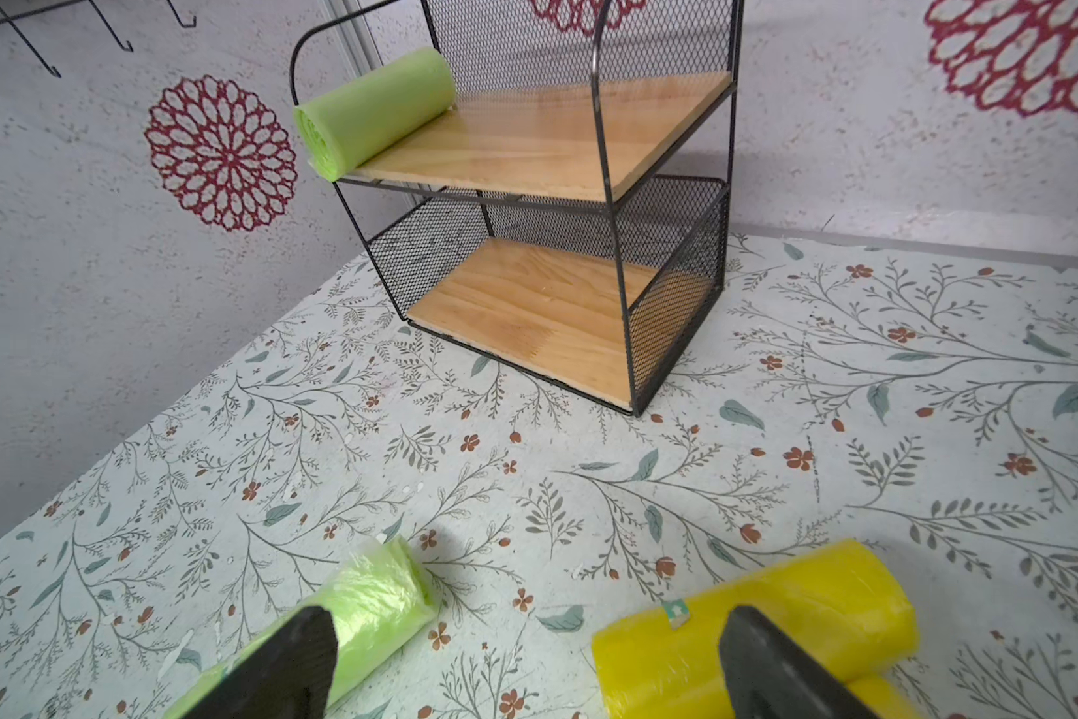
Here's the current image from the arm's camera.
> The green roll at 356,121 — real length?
It measures roughly 13.8 cm.
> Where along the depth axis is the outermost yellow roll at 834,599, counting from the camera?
About 19.0 cm.
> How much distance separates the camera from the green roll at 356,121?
Roughly 34.9 cm from the viewpoint.
